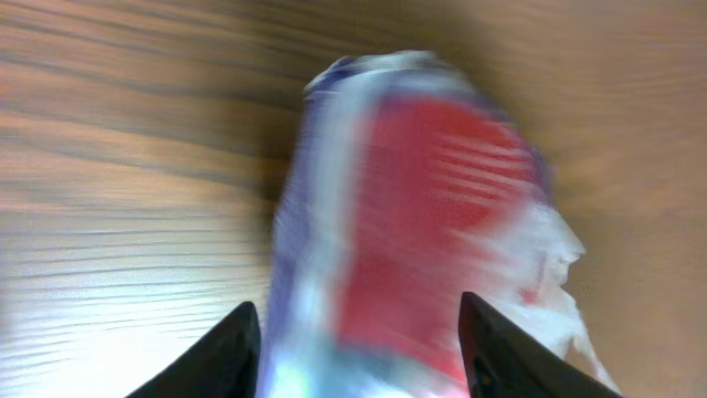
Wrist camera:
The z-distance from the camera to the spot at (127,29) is 150 millimetres.
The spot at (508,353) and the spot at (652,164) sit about 305 millimetres from each other.
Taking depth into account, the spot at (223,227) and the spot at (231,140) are 40 millimetres apart.
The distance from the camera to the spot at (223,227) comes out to 167 millimetres.
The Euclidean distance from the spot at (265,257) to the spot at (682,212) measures 341 millimetres.
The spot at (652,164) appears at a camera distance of 280 millimetres.
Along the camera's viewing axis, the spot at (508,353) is 64 millimetres out.
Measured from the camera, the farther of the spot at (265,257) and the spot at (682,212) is the spot at (682,212).
